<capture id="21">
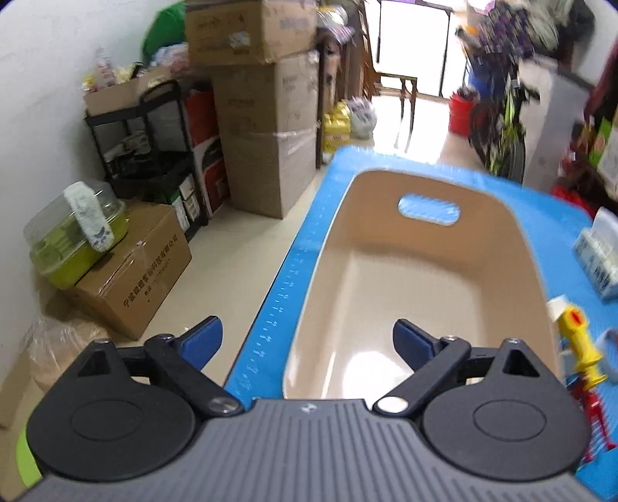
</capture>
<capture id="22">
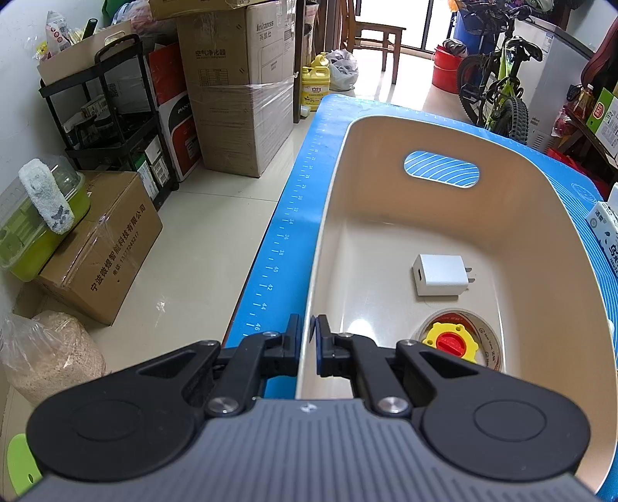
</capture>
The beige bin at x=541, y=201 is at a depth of 19.9 cm.
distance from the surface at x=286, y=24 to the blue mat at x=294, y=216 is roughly 86.7 cm
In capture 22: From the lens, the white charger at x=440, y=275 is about 23.7 cm away.
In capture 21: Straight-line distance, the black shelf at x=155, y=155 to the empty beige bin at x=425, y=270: 82.8 cm.
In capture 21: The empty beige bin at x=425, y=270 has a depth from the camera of 35.6 cm.
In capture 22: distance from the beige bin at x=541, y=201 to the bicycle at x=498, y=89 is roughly 87.1 cm
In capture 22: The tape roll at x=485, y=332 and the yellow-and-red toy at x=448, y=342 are 5.0 cm apart.
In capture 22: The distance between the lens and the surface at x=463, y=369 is 6.8 cm.
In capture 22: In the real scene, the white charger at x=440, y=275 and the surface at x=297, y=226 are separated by 14.9 cm, point to point.
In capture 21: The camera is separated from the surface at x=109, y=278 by 62.4 cm.
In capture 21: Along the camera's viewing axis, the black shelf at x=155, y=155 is 77.3 cm out.
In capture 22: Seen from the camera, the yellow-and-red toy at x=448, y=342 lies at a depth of 19.4 cm.
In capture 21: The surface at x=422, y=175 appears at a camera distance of 31.3 cm.
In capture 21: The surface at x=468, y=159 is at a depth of 162.9 cm.
